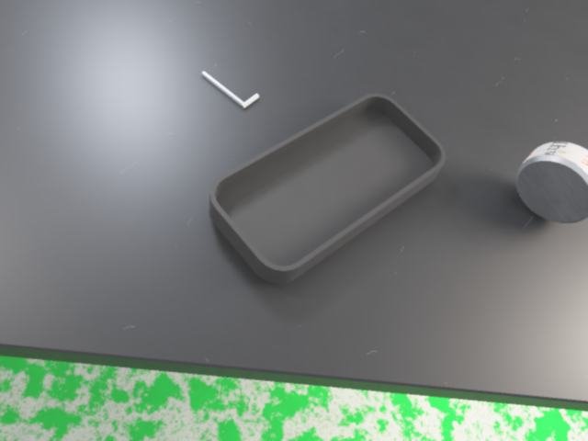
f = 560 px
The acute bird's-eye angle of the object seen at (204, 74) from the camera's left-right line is 40°.
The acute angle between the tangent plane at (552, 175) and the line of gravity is 0°.
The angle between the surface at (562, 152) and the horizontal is 28°.
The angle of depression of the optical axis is 57°.
